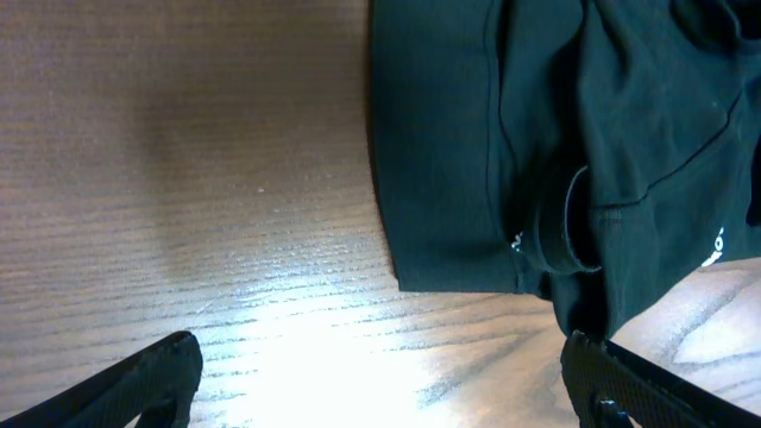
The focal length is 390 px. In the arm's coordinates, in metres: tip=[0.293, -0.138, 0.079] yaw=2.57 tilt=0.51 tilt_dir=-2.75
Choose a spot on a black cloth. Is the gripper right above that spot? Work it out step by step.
Black cloth: pixel (566, 108)
Where the gripper would land: (322, 278)
Error right in the picture ≈ 0.125 m
Error up in the picture ≈ 0.085 m
Picture right, in the arm's axes = (cos(yaw), sin(yaw)) = (cos(2.57), sin(2.57)) = (-0.841, 0.541)
Picture up, in the arm's axes = (-sin(yaw), cos(yaw)) = (-0.541, -0.841)
Move = error right × picture right + error up × picture up = 0.125 × (-0.841, 0.541) + 0.085 × (-0.541, -0.841) = (-0.151, -0.004) m
New position = tip + move = (0.293, -0.138) + (-0.151, -0.004) = (0.142, -0.142) m
Length of the move = √((-0.151)² + (-0.004)²) = 0.151 m
Lined up (within 0.02 m)? 0.151 ≥ 0.02, so no
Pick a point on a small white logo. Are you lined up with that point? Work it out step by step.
Small white logo: pixel (715, 257)
Where the gripper would land: (322, 278)
Error right in the picture ≈ 0.249 m
Error up in the picture ≈ 0.002 m
Picture right, in the arm's axes = (cos(yaw), sin(yaw)) = (cos(2.57), sin(2.57)) = (-0.841, 0.541)
Picture up, in the arm's axes = (-sin(yaw), cos(yaw)) = (-0.541, -0.841)
Move = error right × picture right + error up × picture up = 0.249 × (-0.841, 0.541) + 0.002 × (-0.541, -0.841) = (-0.210, 0.133) m
New position = tip + move = (0.293, -0.138) + (-0.210, 0.133) = (0.083, -0.005) m
Length of the move = √((-0.210)² + 0.133²) = 0.249 m
Lined up (within 0.02 m)? 0.249 ≥ 0.02, so no
